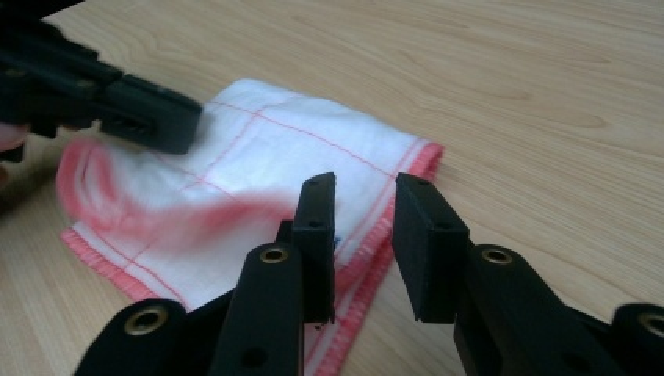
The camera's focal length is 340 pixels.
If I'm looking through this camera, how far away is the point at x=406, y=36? Around 27.2cm.
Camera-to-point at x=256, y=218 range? Around 15.9cm.
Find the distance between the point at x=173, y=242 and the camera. Around 16.4cm.
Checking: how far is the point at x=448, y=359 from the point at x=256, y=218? Around 9.9cm.
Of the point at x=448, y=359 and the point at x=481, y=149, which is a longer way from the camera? The point at x=481, y=149.
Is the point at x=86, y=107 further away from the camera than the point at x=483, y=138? No.
